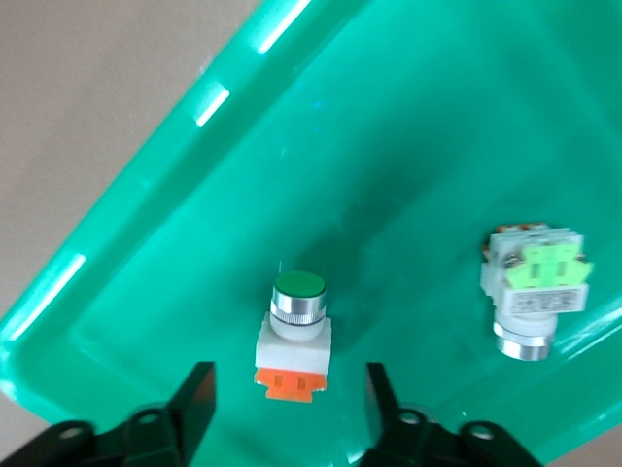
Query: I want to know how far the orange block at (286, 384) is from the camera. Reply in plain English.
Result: The scene depth at the orange block at (286, 384) is 19.2 cm.
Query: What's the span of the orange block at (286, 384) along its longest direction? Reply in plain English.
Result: The maximum extent of the orange block at (286, 384) is roughly 3.5 cm.
